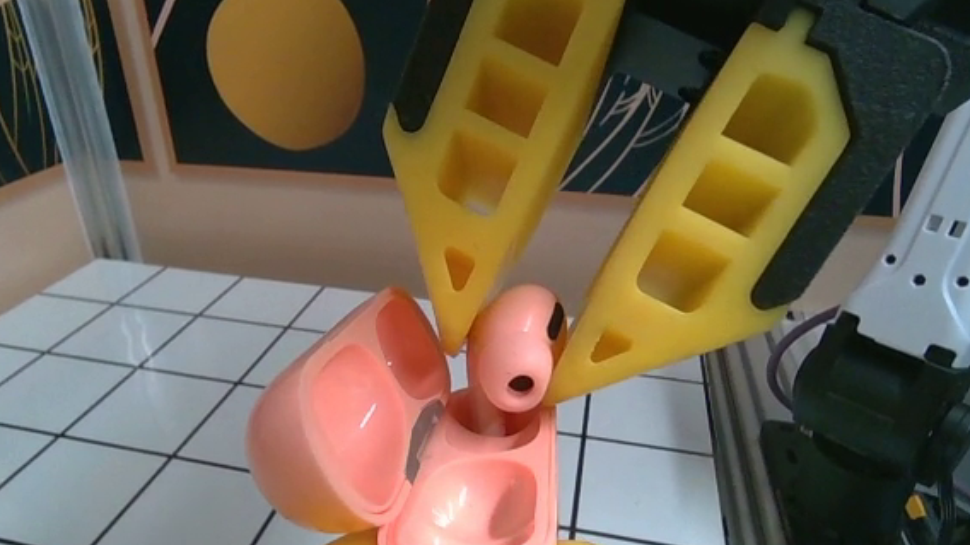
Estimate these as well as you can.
How much length does the salmon-pink plastic earbud at x=518, y=337 have? A rough figure will do.
=> 20 mm
how wide the salmon-pink plastic earbud at x=518, y=337 is? A rough figure will do.
=> 14 mm
How far away from the viewer does the salmon-pink charging case at x=461, y=503 sit?
A: 23 mm B: 46 mm C: 91 mm
=> C
